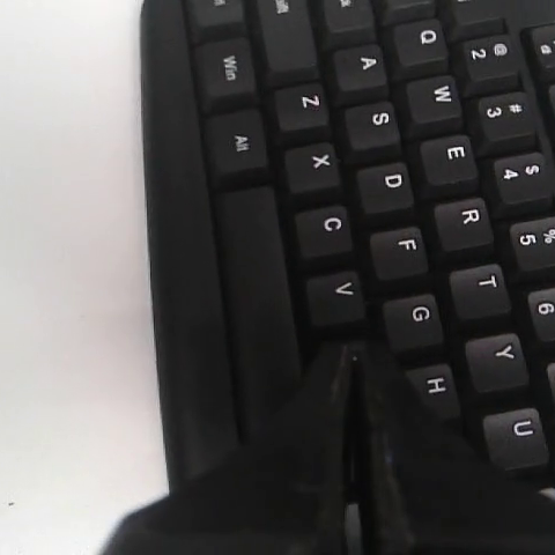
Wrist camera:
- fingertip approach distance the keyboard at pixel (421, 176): 59 millimeters
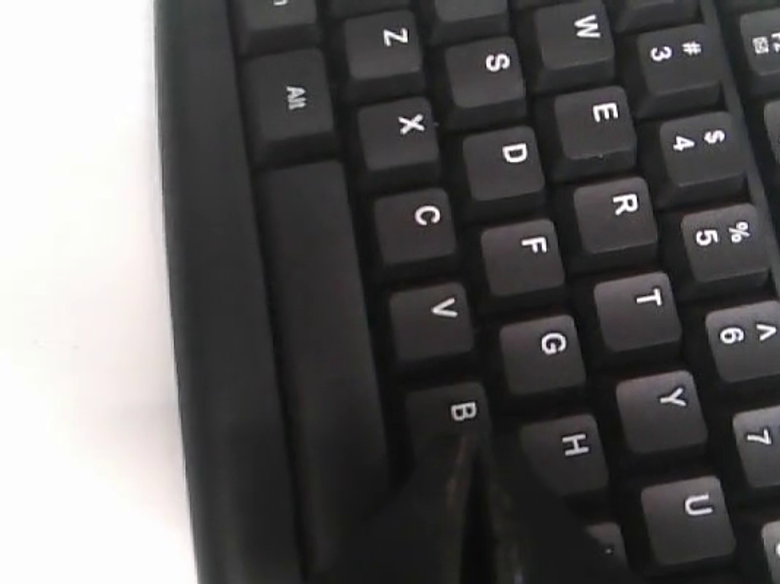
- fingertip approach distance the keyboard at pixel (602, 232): 35 millimeters
